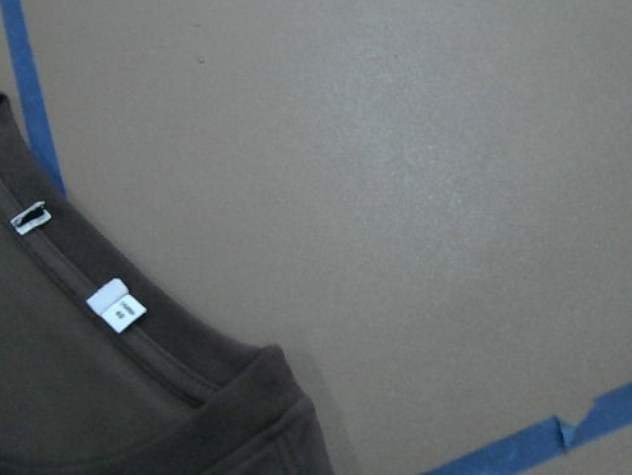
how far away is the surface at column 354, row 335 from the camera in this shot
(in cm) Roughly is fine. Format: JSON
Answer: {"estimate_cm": 19}
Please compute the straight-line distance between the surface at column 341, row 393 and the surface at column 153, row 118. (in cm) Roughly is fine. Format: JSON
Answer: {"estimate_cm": 14}
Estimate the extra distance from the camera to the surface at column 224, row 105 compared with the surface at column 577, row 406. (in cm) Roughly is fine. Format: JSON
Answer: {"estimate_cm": 7}
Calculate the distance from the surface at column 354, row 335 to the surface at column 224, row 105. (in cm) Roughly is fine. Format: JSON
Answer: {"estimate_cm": 11}
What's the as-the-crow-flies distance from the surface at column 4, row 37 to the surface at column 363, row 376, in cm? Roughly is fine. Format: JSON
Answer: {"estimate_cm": 23}
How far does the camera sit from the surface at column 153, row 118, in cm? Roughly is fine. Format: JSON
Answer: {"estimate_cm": 24}
